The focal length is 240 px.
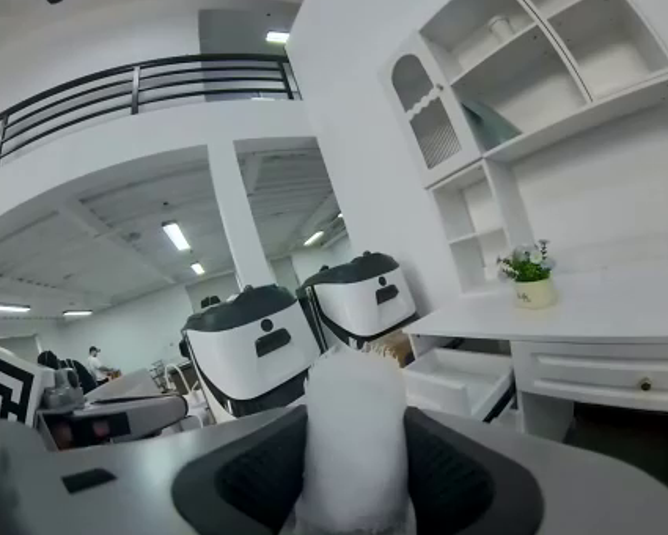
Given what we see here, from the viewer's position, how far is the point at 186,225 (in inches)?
139.58

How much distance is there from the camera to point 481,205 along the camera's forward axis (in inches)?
39.30

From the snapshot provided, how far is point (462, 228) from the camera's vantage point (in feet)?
3.32

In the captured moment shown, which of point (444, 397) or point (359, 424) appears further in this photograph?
point (444, 397)

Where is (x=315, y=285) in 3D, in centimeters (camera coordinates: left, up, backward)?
(10.8, -10.1, -134.5)

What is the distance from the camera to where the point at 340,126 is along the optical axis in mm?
1815

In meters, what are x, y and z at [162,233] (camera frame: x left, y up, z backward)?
(2.742, 0.593, -3.449)

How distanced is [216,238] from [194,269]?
114.9 cm

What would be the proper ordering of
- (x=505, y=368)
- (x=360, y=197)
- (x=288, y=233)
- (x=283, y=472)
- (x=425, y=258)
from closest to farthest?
(x=283, y=472)
(x=505, y=368)
(x=425, y=258)
(x=360, y=197)
(x=288, y=233)

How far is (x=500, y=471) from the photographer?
0.116 feet

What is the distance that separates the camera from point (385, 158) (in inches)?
58.12

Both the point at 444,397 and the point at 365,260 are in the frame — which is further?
the point at 365,260

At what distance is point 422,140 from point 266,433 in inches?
43.76

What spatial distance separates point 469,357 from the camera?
26.00 inches

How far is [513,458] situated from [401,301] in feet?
4.30

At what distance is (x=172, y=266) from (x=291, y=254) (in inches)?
107.75

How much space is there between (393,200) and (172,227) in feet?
8.90

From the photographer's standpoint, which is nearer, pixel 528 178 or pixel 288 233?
pixel 528 178

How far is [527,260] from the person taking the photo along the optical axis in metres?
0.53

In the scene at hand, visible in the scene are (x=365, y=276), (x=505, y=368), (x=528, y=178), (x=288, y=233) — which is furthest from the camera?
(x=288, y=233)

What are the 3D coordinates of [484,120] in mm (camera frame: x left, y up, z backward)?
(-510, 534, -682)

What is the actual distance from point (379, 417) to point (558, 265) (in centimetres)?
109.7

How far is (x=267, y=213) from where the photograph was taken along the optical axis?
14.499 ft
